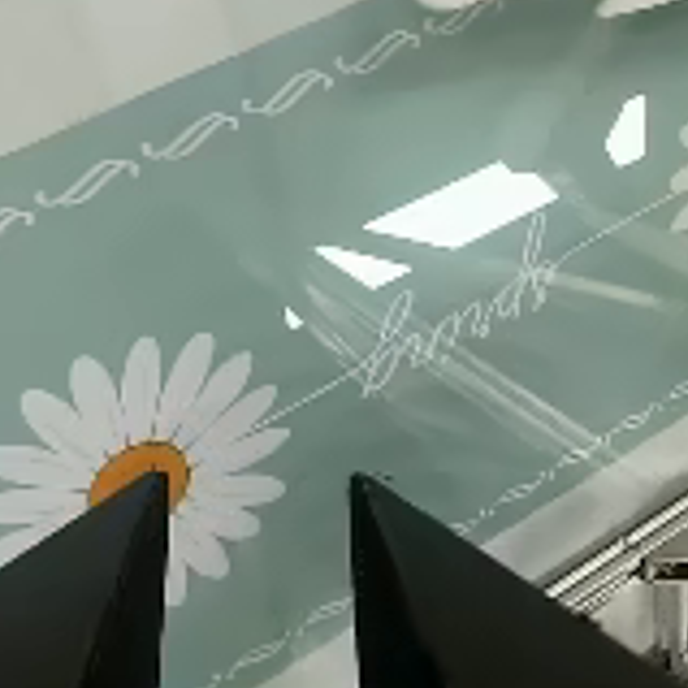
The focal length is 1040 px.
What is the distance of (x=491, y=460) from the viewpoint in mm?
457

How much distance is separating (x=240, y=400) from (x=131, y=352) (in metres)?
0.049

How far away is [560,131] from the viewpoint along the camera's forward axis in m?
0.398

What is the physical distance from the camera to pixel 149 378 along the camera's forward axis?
1.120ft

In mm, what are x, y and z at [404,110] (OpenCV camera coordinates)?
(20, -79, 353)

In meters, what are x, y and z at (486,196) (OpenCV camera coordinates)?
(0.053, -0.055, 0.391)

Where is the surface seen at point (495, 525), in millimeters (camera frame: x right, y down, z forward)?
(69, 83, 478)

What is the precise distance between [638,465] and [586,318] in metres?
0.106

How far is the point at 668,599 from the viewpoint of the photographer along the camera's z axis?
576 mm

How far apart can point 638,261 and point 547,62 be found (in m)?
0.114

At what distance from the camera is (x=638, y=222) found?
1.459 ft

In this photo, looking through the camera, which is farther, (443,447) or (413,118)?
(443,447)

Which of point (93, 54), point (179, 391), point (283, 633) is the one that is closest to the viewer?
point (93, 54)

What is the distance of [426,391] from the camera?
0.417 m

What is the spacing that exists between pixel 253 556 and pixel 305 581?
3.3 cm

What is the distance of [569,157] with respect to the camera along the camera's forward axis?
406mm

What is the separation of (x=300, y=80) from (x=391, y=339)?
0.111 m

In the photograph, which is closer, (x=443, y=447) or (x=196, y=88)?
(x=196, y=88)

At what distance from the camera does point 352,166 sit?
351 mm

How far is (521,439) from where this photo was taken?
46.2cm

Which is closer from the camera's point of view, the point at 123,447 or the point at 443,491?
the point at 123,447

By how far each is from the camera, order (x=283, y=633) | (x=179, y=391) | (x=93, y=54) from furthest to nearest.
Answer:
(x=283, y=633) → (x=179, y=391) → (x=93, y=54)

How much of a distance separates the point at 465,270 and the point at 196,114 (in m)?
0.134
